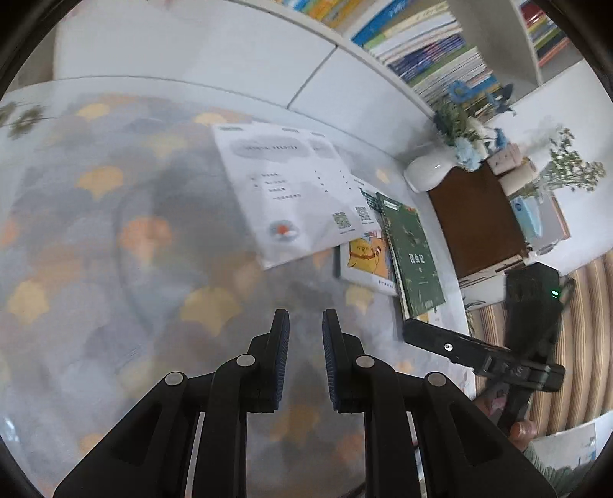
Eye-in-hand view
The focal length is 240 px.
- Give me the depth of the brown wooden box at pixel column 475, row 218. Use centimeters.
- 54cm
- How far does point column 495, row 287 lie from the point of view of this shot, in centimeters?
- 123cm
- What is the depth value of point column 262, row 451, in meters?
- 0.16m
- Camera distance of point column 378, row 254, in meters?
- 0.35m
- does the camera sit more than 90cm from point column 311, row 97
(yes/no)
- No
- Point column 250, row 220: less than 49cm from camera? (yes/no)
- Yes
